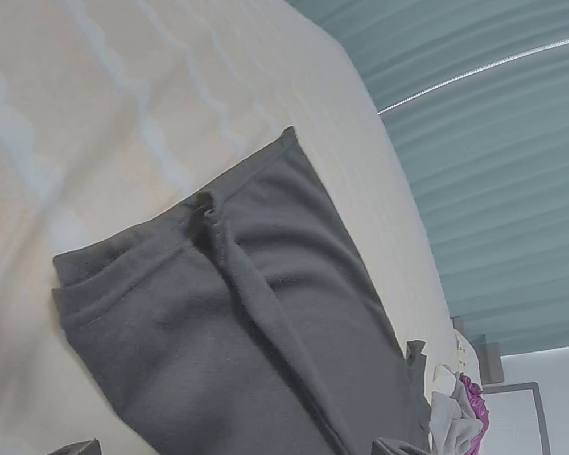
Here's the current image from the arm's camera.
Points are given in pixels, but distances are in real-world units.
Between point (x=44, y=343) and point (x=89, y=418), how far is it?

36 mm

Could you estimate how far point (x=88, y=412) is from the camera?

84 mm

Range to point (x=385, y=89)?

1536 mm

